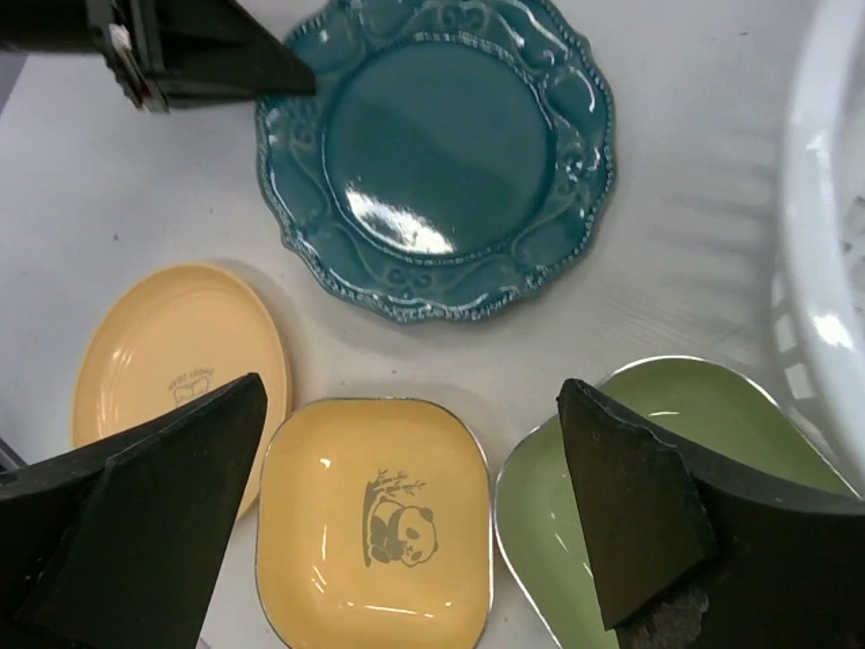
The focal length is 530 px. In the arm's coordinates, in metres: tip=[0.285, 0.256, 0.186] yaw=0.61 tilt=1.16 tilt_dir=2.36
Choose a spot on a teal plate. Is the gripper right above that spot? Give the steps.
Teal plate: pixel (454, 222)
Going straight down, the gripper lands at: (533, 426)
Error right in the picture ≈ -0.040 m
Error up in the picture ≈ 0.123 m
Picture right, in the arm's axes = (cos(yaw), sin(yaw)) = (cos(0.61), sin(0.61)) = (0.820, 0.573)
Picture up, in the arm's axes = (-sin(yaw), cos(yaw)) = (-0.573, 0.820)
Move = error right * picture right + error up * picture up = -0.040 * (0.820, 0.573) + 0.123 * (-0.573, 0.820) = (-0.103, 0.078) m
New position = tip + move = (0.285, 0.256) + (-0.103, 0.078) = (0.182, 0.334) m
Distance to move = sqrt((-0.103)^2 + 0.078^2) = 0.129 m
Lined up (within 0.02 m)? 0.129 >= 0.02, so no
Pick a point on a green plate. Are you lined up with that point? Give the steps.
Green plate: pixel (695, 398)
Going straight down, the gripper lands at: (533, 426)
Error right in the picture ≈ 0.083 m
Error up in the picture ≈ 0.010 m
Picture right, in the arm's axes = (cos(yaw), sin(yaw)) = (cos(0.61), sin(0.61)) = (0.820, 0.573)
Picture up, in the arm's axes = (-sin(yaw), cos(yaw)) = (-0.573, 0.820)
Move = error right * picture right + error up * picture up = 0.083 * (0.820, 0.573) + 0.010 * (-0.573, 0.820) = (0.062, 0.056) m
New position = tip + move = (0.285, 0.256) + (0.062, 0.056) = (0.347, 0.312) m
Distance to move = sqrt(0.062^2 + 0.056^2) = 0.084 m
Lined up (within 0.02 m)? 0.084 >= 0.02, so no
